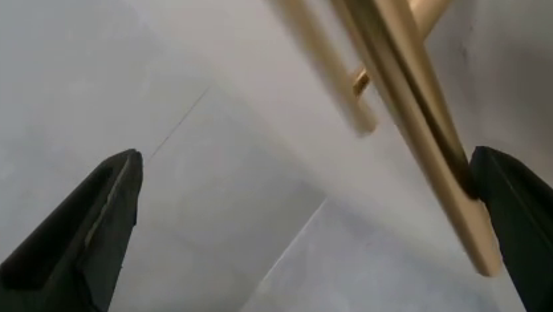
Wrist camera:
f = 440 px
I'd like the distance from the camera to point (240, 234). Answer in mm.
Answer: 860 millimetres
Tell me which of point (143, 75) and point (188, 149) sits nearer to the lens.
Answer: point (143, 75)
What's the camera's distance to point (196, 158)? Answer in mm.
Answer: 707 millimetres
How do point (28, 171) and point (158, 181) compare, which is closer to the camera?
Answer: point (28, 171)
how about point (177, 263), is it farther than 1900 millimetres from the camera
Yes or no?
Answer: no
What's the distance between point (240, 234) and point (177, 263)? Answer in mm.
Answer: 135 millimetres
